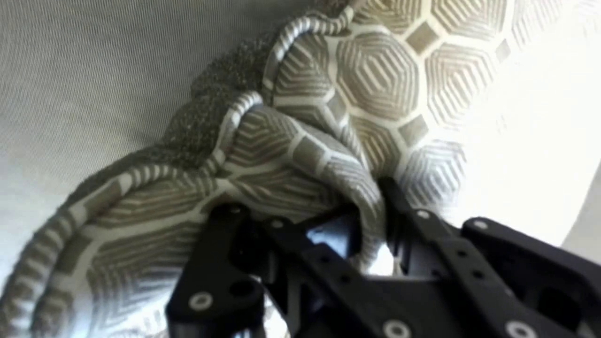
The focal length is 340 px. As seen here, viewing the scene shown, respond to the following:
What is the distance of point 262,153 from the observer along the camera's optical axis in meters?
0.13

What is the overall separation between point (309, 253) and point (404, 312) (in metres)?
0.03

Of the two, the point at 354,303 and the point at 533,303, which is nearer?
the point at 354,303

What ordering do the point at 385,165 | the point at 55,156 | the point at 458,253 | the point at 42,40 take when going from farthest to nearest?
the point at 55,156, the point at 42,40, the point at 385,165, the point at 458,253

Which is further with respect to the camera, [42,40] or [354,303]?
[42,40]

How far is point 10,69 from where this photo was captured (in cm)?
21.9

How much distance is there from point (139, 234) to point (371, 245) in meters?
0.08

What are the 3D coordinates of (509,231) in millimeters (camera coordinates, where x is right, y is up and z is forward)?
(70, -21, 117)

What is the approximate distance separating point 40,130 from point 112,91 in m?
0.06

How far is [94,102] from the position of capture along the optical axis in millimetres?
241

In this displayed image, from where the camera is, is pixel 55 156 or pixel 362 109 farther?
pixel 55 156

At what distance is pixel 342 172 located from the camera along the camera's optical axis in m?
0.13

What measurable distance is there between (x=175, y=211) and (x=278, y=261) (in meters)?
0.05

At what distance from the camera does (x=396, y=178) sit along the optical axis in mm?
153

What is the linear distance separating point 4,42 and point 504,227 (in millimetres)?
286

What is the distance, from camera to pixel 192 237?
122mm

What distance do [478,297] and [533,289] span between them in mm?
40

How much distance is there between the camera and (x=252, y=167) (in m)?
0.13

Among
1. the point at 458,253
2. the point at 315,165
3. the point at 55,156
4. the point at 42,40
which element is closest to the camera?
the point at 458,253

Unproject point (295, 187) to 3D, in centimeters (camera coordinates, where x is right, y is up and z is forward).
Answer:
(-0.3, -0.7, 13.4)

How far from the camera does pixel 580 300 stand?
0.09 metres

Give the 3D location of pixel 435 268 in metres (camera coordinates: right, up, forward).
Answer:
(0.039, -0.029, 0.101)

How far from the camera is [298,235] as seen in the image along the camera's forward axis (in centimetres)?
11.1
